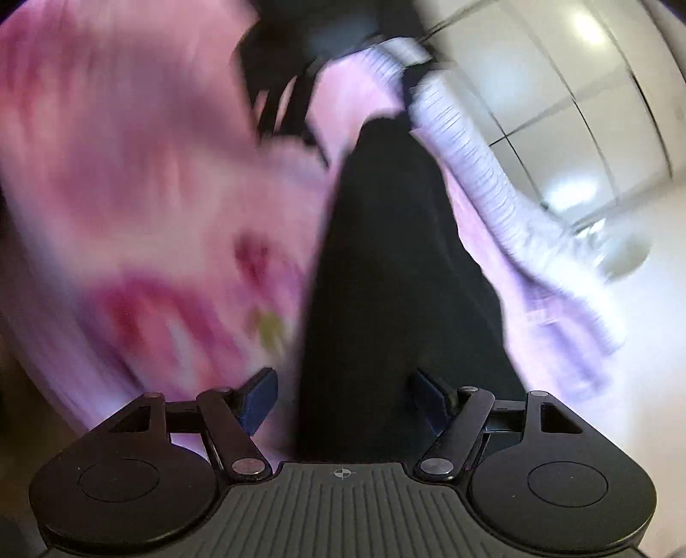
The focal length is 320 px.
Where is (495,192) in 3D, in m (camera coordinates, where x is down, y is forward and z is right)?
(-0.343, 0.933, 0.489)

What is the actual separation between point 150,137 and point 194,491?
311mm

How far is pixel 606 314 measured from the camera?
0.900 metres

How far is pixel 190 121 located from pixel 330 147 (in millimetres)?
238

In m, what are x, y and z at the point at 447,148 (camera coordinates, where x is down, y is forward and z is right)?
(-0.472, 0.905, 0.319)

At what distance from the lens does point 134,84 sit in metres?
0.235

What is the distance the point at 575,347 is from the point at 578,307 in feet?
0.490

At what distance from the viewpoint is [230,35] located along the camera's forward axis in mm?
391

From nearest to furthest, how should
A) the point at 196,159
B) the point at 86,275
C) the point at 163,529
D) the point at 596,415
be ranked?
the point at 163,529 → the point at 86,275 → the point at 196,159 → the point at 596,415

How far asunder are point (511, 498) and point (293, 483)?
0.041m

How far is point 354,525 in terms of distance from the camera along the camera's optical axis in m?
0.043

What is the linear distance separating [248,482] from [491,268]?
88.4cm

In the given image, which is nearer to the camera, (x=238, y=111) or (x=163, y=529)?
(x=163, y=529)

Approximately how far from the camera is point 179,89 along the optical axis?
279mm

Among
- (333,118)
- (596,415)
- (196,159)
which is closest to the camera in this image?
(196,159)

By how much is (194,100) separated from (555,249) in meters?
1.125

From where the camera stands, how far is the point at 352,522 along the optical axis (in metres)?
0.044

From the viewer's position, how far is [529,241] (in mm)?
957

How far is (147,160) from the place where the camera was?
22.8cm

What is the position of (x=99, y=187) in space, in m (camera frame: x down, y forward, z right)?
(-0.088, 0.187, -0.197)

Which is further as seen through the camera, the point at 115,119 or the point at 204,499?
the point at 115,119

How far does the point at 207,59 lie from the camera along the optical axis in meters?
0.329

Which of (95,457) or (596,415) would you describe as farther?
(596,415)
